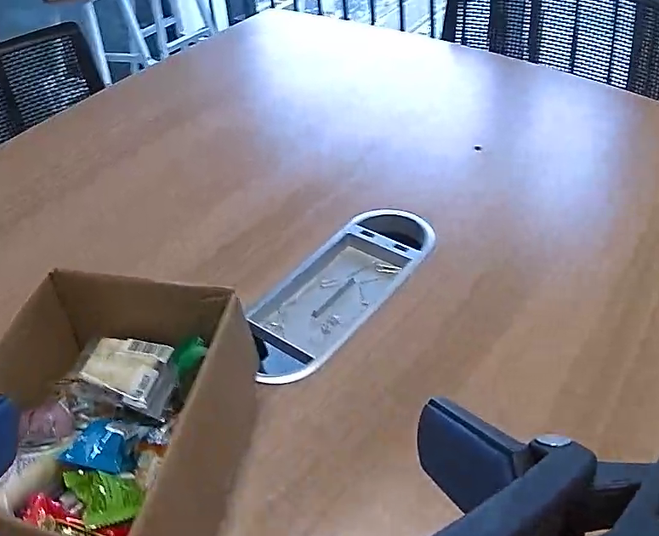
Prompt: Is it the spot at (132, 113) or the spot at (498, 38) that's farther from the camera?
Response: The spot at (498, 38)

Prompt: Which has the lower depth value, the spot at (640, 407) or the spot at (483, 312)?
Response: The spot at (640, 407)

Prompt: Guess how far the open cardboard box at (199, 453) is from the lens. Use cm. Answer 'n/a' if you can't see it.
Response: Approximately 36.4 centimeters

